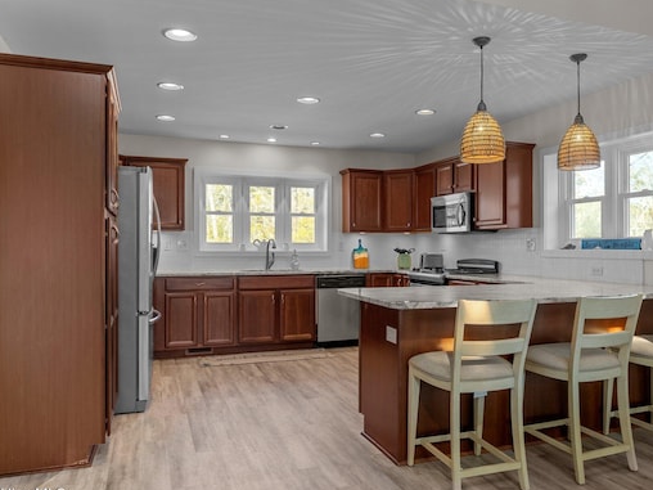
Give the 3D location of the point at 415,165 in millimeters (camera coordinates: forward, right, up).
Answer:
(7168, 1178, 1048)

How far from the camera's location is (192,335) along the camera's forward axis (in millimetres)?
5668

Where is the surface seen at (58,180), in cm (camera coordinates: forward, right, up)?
(282, -133, 32)

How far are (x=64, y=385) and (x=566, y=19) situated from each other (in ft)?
10.6

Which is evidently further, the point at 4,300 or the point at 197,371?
the point at 197,371

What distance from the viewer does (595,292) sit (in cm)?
310

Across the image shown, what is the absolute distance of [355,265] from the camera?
6.87 metres

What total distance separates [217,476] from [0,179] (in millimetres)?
1783

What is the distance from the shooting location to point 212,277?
5715mm

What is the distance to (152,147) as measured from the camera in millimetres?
6144

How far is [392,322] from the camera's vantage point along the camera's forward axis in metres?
2.91

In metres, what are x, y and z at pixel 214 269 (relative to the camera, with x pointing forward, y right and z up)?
(6.38, -1.28, -0.28)

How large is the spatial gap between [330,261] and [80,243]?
13.9 feet

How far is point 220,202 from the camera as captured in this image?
6.56 metres

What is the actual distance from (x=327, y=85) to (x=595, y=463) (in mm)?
3056

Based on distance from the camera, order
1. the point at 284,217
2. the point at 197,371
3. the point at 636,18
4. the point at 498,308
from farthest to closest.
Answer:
1. the point at 284,217
2. the point at 197,371
3. the point at 636,18
4. the point at 498,308

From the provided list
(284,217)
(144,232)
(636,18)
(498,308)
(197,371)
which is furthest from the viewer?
(284,217)

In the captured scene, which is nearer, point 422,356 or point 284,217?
point 422,356

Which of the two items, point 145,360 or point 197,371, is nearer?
point 145,360

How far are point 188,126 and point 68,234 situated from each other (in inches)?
119

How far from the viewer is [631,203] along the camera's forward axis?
4207mm

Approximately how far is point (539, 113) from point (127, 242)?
11.9 ft

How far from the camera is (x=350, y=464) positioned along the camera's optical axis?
2839 mm
